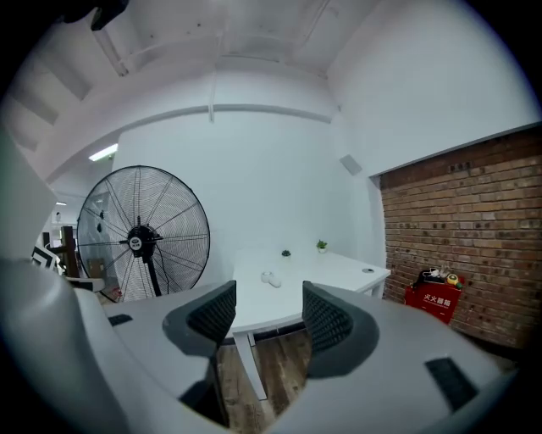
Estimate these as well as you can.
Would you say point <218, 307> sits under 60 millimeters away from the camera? No
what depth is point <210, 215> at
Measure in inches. Approx. 34.0 inches
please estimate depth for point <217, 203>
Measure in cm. Approx. 87.7 centimeters
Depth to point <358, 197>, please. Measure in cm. Approx. 111.5 centimeters
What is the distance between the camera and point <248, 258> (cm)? Approx. 90.9 centimeters
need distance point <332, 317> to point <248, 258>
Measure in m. Approx. 0.892 meters
